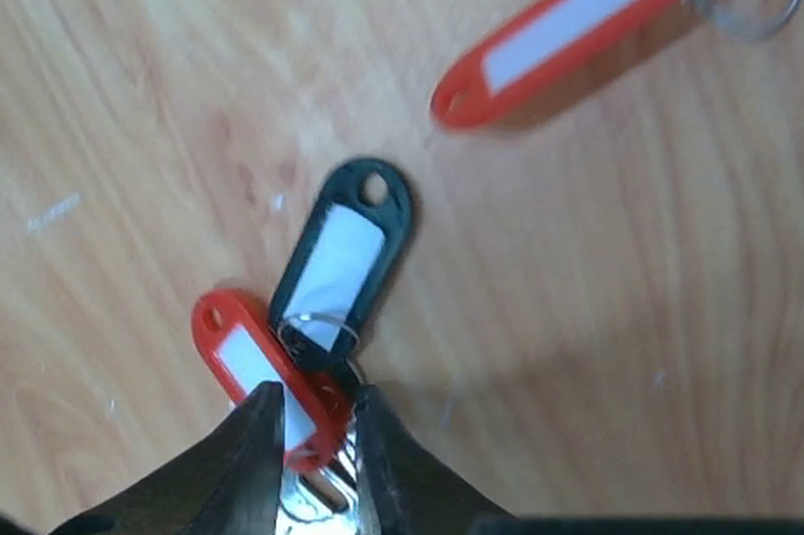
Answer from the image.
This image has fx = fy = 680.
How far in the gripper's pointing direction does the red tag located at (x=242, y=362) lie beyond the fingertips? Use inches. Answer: Still 0.4 in.
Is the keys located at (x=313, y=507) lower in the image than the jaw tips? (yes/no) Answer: Yes.
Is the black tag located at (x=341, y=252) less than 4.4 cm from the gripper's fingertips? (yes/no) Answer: yes
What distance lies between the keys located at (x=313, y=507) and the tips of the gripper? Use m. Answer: Looks like 0.030 m.
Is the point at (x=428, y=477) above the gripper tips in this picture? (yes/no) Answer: No.
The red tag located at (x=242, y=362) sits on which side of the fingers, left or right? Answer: Pretty sure it's left.
